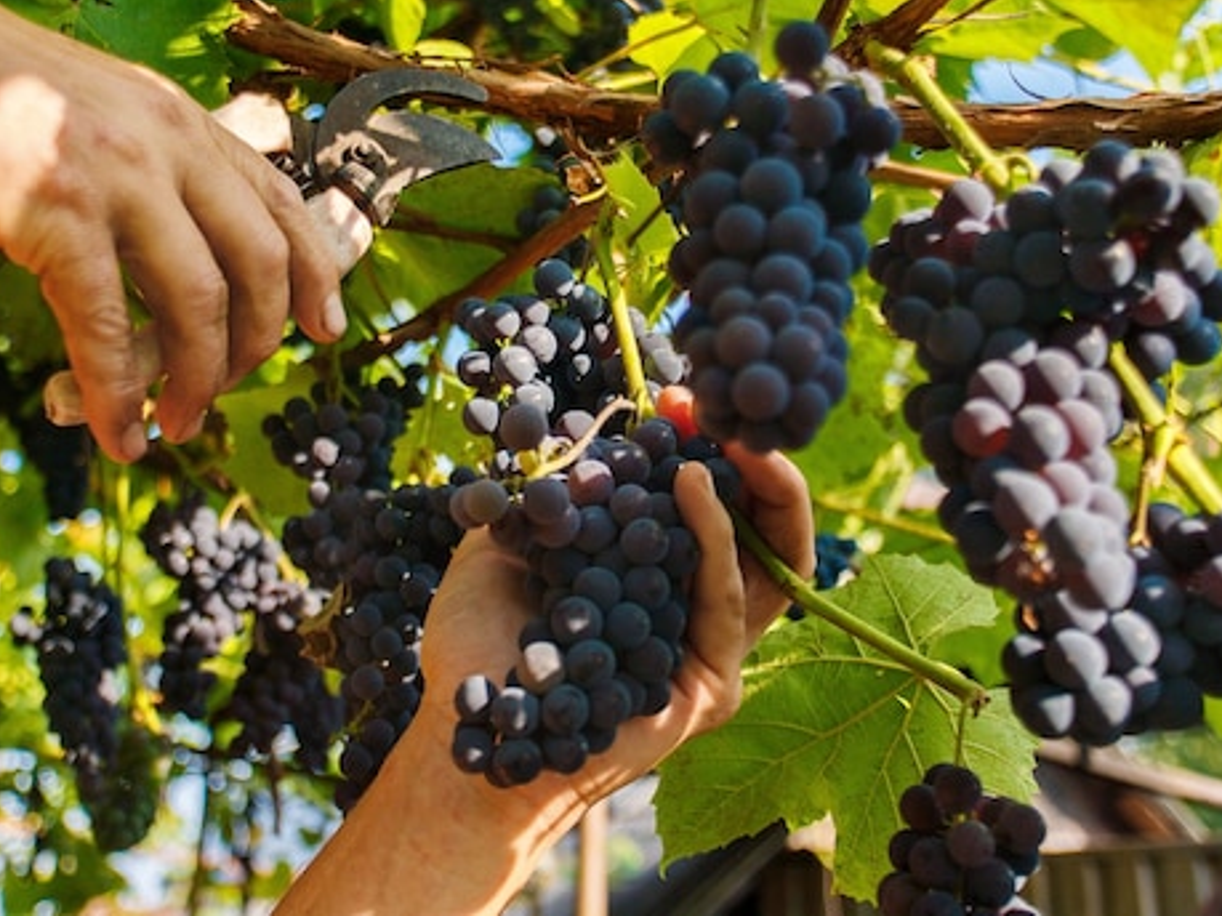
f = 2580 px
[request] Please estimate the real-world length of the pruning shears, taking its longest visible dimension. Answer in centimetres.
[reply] 20
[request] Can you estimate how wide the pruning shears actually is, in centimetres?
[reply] 6
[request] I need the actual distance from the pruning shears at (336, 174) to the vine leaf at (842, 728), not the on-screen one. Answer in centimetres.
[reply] 29
